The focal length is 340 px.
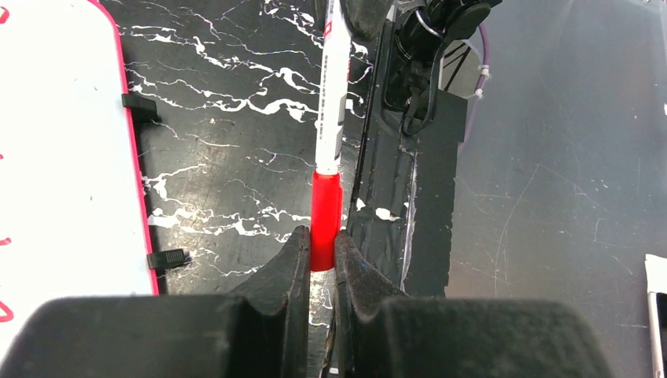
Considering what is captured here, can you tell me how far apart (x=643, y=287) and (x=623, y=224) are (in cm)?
8.4

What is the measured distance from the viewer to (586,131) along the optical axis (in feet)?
1.61

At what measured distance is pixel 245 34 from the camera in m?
0.39

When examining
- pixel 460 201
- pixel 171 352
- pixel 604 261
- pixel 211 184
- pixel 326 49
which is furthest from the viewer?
pixel 604 261

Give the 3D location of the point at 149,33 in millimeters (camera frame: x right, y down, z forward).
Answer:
(-192, -172, 363)

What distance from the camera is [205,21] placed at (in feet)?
1.26

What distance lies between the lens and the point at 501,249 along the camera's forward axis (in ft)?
1.33

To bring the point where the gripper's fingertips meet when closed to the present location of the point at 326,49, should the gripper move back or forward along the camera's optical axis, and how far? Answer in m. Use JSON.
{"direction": "back", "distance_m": 0.029}

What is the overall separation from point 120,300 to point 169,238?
315 mm

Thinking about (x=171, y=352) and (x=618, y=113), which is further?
(x=618, y=113)

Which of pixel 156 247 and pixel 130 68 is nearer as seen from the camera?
pixel 156 247

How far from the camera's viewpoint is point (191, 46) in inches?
14.63

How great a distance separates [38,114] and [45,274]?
0.11 metres

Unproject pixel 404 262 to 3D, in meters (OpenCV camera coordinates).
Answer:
(0.084, 0.076, 0.370)

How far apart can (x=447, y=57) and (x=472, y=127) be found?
10.3 cm

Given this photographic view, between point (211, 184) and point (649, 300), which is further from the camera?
point (649, 300)

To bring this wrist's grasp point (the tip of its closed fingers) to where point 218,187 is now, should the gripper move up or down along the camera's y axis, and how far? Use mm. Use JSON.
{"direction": "up", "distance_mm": 22}

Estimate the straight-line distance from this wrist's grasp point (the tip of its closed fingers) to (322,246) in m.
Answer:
0.01

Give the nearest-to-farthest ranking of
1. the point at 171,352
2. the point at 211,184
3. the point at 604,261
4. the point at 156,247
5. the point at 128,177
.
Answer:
the point at 171,352, the point at 128,177, the point at 156,247, the point at 211,184, the point at 604,261

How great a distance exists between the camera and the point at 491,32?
49.1 centimetres

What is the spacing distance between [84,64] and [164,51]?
0.308 feet

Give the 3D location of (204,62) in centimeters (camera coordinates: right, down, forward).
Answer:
(-13.4, -14.2, 37.1)

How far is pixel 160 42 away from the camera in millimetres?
364

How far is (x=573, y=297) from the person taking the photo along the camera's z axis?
415 mm

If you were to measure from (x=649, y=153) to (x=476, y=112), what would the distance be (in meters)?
0.31

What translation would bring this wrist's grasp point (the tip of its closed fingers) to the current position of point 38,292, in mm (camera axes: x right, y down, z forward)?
(-178, 45, 60)

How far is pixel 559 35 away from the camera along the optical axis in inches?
20.74
